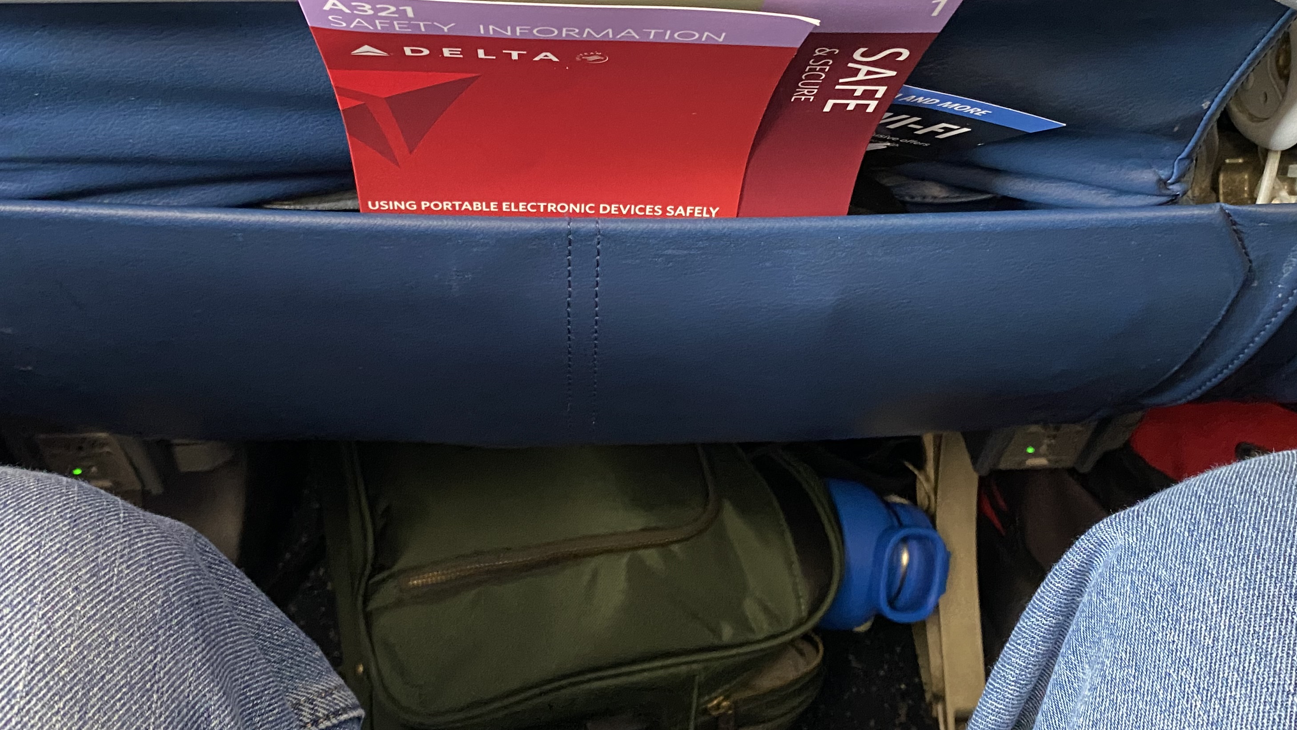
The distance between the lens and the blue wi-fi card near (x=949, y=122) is 387 mm.
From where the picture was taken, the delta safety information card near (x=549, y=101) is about 368 mm away.
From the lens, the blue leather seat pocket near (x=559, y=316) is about 419 mm away.
